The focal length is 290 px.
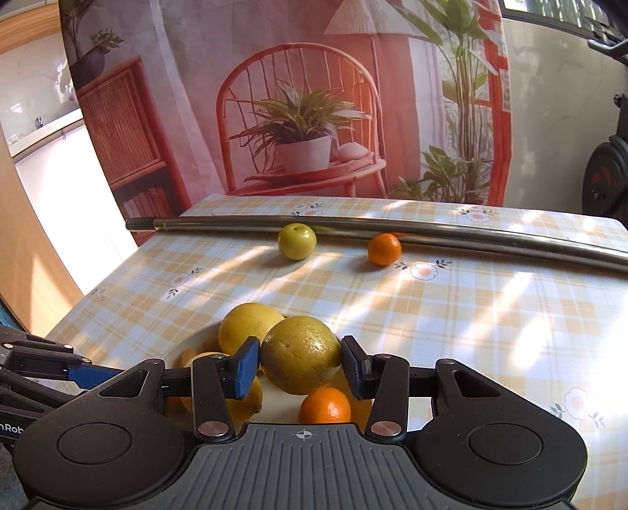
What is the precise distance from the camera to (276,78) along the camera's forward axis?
563mm

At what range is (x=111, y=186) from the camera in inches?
24.61

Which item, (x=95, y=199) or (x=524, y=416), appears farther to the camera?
(x=95, y=199)

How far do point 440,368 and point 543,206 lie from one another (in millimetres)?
1518

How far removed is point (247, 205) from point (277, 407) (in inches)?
16.94

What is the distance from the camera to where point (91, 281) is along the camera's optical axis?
3.465 feet

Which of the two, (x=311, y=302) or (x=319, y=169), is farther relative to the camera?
(x=319, y=169)

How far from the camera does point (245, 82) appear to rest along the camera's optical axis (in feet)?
1.83

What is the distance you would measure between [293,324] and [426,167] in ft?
2.60

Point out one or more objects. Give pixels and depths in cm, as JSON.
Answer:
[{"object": "yellow-green citrus", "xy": [300, 353], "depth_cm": 13.0}]

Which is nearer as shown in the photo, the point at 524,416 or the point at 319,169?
the point at 524,416

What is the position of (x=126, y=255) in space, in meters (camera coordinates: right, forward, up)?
(-0.819, 1.207, 0.089)

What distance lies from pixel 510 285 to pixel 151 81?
770 mm

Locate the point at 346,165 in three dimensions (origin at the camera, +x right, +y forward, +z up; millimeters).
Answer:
(119, 716, 280)

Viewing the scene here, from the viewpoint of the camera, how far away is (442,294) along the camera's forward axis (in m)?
0.27

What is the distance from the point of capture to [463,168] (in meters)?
0.76

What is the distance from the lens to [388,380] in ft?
0.26

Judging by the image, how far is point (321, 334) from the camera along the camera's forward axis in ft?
0.45
